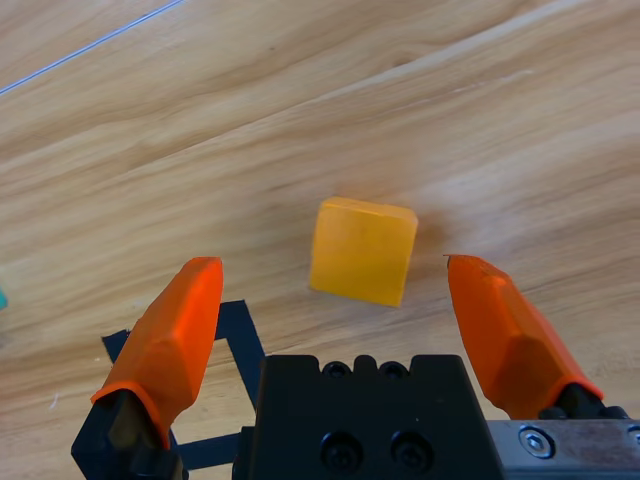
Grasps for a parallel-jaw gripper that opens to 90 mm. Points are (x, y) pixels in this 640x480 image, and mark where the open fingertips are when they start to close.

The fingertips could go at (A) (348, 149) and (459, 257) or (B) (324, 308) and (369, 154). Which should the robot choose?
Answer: B

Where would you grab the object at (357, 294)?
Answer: [[302, 228], [430, 253]]

